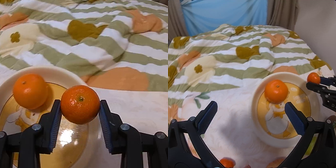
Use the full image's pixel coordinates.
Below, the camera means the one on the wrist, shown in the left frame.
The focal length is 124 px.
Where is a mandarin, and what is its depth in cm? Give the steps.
Position in the image: (80, 104)
Edges: (60, 105), (100, 105)
Apparent size = 100 - 60 = 40 px
Physical size ~ 3.6 cm
Depth = focal length * physical size / apparent size = 124 * 3.6 / 40 = 11.2 cm
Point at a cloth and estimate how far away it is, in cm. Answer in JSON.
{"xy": [155, 108], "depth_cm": 18.1}
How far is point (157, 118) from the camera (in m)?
0.169
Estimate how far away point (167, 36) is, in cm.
51.9
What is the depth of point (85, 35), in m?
0.527
